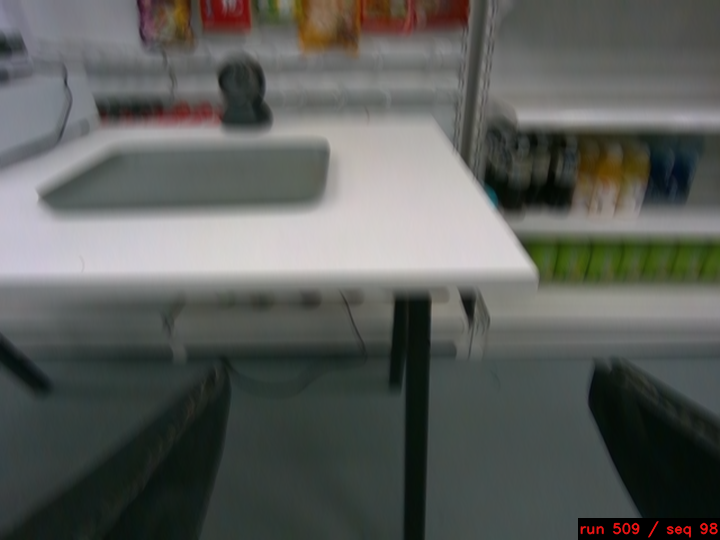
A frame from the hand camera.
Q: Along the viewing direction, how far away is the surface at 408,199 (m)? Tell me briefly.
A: Maybe 0.59 meters.
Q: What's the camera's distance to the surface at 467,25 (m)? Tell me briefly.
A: 1.35 meters.
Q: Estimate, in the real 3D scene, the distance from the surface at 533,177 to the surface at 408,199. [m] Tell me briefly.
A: Straight line: 0.89 meters.
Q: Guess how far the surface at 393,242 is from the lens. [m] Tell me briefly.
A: 0.48 meters or so.
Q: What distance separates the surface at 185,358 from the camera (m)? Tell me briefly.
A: Approximately 1.46 meters.
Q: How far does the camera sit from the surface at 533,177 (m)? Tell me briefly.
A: That's 1.34 meters.
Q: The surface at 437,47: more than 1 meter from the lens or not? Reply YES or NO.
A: YES
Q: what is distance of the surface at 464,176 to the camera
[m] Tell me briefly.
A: Around 0.68 meters.
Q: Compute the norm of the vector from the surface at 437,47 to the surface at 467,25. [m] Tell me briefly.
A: ~0.11 meters
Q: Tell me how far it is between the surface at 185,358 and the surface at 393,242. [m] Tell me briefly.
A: 1.20 meters
